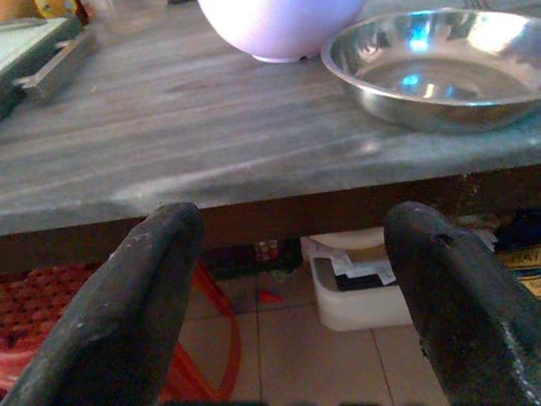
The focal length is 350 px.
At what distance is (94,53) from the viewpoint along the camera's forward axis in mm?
346

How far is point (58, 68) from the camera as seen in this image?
300 millimetres

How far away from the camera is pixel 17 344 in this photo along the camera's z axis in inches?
14.02

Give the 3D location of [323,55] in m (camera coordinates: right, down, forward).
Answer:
(0.029, -0.089, 0.205)

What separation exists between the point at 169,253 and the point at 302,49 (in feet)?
0.729

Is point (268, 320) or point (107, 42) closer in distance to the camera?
point (107, 42)

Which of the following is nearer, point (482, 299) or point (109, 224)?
point (482, 299)

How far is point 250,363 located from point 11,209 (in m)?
0.711

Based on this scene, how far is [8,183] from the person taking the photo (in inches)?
7.63

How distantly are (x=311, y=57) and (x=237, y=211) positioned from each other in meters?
0.154

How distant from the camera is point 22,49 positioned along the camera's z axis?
308 millimetres

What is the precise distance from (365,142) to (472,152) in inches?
2.08

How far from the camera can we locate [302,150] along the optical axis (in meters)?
0.187

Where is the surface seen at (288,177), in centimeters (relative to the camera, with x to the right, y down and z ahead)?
(0.7, -1.4, 17.5)

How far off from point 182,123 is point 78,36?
0.800 feet

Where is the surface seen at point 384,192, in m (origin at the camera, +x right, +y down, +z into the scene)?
(0.058, -0.007, 0.184)

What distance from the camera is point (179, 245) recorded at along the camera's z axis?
8.2 centimetres

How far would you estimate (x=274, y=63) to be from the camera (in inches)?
10.76

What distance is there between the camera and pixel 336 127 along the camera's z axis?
0.199 meters

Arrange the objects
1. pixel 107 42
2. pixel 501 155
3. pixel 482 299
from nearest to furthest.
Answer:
1. pixel 482 299
2. pixel 501 155
3. pixel 107 42

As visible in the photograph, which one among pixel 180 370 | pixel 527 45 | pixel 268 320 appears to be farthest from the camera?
pixel 268 320

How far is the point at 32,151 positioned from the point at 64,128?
0.095ft

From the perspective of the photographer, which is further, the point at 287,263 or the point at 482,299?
the point at 287,263
